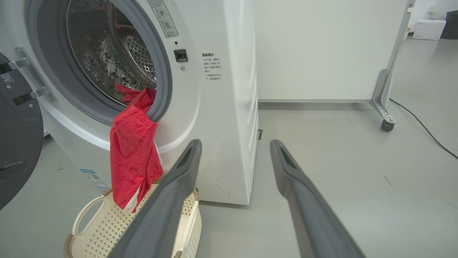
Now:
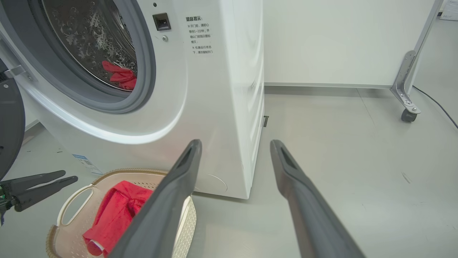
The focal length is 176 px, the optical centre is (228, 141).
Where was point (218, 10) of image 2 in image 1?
[227, 48]
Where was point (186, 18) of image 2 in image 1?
[202, 54]
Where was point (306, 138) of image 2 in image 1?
[298, 149]
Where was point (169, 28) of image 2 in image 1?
[186, 60]
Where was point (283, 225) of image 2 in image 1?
[282, 227]
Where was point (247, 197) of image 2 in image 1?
[247, 202]
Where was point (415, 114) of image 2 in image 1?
[393, 124]
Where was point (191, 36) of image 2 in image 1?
[205, 67]
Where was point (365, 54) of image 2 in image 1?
[344, 73]
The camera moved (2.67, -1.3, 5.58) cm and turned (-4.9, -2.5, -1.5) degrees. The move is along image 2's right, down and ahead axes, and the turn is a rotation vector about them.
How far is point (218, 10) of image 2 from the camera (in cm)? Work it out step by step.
Match in image 1: (227, 48)
Lens distortion: small
Without the rotation = (227, 48) rotated by (4.9, 2.5, 1.5) degrees = (238, 28)
Parallax in x = 238 - 218 = 20 px
Pixels from centre = 238 - 228 = 10 px
Depth = (focal length * move right - pixels from centre * move ahead) / parallax = (176 * 2.67 - 10 * 5.58) / 20 = (469.92 - 55.8) / 20 = 414.12 / 20 = 20.7 cm
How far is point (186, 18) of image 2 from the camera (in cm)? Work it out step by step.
Match in image 1: (202, 54)
Lens distortion: small
Without the rotation = (202, 54) rotated by (4.9, 2.5, 1.5) degrees = (211, 34)
Parallax in x = 211 - 186 = 25 px
Pixels from centre = 211 - 228 = -17 px
Depth = (focal length * move right - pixels from centre * move ahead) / parallax = (176 * 2.67 - (-17) * 5.58) / 25 = (469.92 - (-94.86)) / 25 = 564.78 / 25 = 22.6 cm
